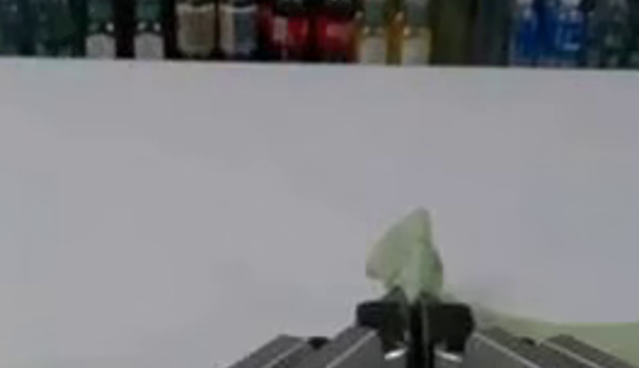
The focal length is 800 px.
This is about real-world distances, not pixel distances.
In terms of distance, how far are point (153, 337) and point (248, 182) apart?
10.1 centimetres

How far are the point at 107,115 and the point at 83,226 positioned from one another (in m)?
0.093

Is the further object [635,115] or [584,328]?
[635,115]

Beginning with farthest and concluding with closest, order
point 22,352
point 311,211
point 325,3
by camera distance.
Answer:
point 325,3
point 311,211
point 22,352

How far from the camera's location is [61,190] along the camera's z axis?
350 millimetres

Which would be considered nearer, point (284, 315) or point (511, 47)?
point (284, 315)

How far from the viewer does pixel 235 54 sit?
1320 mm

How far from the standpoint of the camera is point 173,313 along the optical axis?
0.290 m

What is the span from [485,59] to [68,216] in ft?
3.347

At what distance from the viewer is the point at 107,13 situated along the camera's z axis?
127.8cm

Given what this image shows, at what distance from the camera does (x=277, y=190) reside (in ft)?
1.175

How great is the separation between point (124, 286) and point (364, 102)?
18.1 cm

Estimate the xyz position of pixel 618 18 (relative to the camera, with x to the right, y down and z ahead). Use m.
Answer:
(0.518, -0.286, 1.335)

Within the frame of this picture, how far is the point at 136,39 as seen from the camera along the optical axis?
130.1cm

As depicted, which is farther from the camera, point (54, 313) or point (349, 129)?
point (349, 129)

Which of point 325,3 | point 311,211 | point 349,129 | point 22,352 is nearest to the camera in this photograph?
point 22,352

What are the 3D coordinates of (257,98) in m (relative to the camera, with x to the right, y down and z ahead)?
(-0.032, -0.047, 0.430)

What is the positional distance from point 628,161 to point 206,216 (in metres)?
0.211

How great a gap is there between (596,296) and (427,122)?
0.141 metres

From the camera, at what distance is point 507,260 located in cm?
32.4

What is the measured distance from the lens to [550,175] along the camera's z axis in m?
0.378

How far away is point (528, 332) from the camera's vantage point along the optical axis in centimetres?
28.7

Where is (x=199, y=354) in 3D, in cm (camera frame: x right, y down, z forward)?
(-3.9, 5.6, 27.5)
